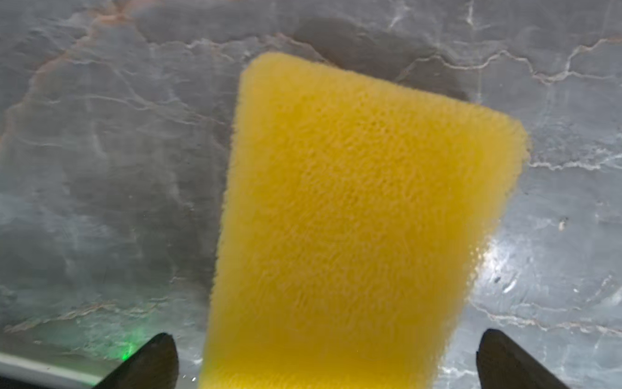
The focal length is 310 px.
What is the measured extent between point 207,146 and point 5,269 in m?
0.092

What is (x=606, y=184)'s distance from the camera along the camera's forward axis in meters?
0.098

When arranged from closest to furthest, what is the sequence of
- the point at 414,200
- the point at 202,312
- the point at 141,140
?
the point at 414,200
the point at 141,140
the point at 202,312

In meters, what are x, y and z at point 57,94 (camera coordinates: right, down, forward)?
(-0.079, -0.030, 0.101)

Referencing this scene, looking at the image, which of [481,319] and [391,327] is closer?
[391,327]

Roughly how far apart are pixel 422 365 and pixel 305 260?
0.156 feet

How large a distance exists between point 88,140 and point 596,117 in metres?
0.163

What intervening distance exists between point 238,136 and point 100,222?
71 millimetres

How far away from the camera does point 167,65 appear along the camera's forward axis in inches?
3.77

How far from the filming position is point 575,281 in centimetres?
11.0

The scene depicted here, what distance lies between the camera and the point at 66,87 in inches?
3.94

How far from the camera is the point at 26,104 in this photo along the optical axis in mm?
103

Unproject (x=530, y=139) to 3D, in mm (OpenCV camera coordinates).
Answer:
(71, -17, 95)

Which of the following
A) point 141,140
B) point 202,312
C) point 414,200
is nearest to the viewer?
point 414,200

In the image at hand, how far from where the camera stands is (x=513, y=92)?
9.1cm

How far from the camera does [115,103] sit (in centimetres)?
10.1

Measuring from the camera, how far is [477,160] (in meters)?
0.076

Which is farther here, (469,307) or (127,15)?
(469,307)

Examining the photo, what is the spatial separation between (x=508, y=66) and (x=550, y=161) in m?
0.033

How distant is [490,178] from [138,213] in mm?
112

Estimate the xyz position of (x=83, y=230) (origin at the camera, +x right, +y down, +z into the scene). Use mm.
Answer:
(-80, 11, 116)

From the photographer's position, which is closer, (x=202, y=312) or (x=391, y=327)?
(x=391, y=327)

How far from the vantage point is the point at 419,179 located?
0.079 meters
